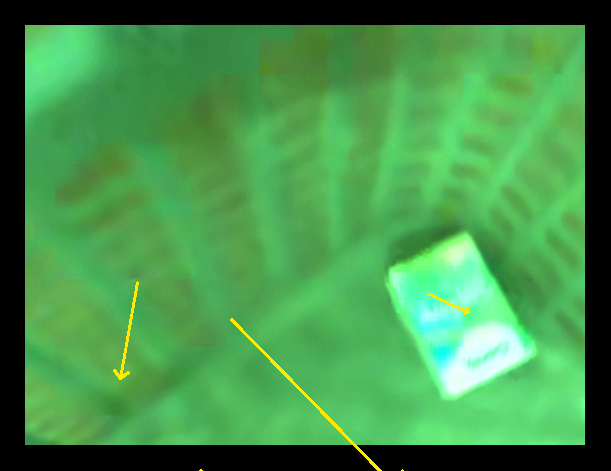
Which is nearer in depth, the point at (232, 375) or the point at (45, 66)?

the point at (45, 66)

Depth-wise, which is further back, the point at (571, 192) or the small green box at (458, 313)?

the small green box at (458, 313)

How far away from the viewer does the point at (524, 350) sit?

36.0 cm

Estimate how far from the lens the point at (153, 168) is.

21.9 cm

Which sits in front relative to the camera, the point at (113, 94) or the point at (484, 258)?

the point at (113, 94)

